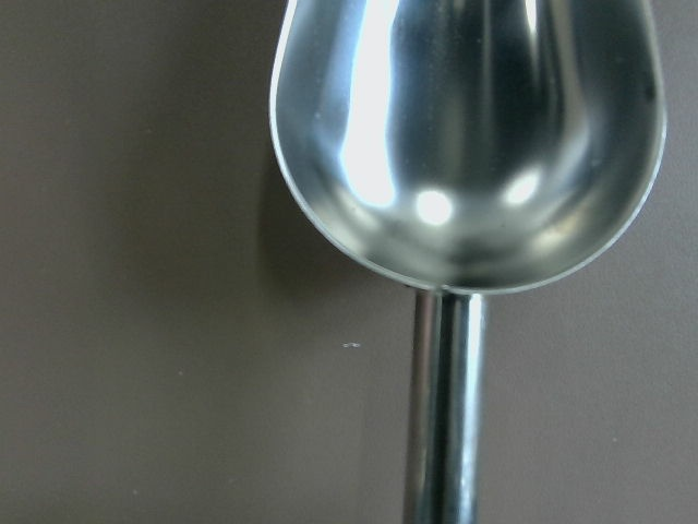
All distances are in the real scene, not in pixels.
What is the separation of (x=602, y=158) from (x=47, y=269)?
17.9cm

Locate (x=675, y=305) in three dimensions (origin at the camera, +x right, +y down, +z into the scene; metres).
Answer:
(0.111, 0.015, 0.171)

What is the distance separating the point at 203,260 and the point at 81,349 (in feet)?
0.173

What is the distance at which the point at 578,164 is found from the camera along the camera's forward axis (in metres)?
0.145

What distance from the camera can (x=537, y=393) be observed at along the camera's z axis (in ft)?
0.572

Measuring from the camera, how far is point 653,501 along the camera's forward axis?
0.177 metres

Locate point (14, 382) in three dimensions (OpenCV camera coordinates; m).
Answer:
(-0.116, 0.042, 0.174)

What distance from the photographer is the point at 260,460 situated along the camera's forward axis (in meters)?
0.177

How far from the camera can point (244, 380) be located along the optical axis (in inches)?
6.87

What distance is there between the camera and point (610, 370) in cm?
17.3

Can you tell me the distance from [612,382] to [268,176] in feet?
0.449

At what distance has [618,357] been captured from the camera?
0.567 ft

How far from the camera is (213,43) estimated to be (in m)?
0.164

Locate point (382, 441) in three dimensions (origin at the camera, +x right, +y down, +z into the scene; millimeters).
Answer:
(11, 63, 176)

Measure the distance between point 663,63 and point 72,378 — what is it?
225mm

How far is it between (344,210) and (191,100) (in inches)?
2.74

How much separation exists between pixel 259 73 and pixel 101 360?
11.1 centimetres

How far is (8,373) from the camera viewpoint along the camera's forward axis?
0.174 m
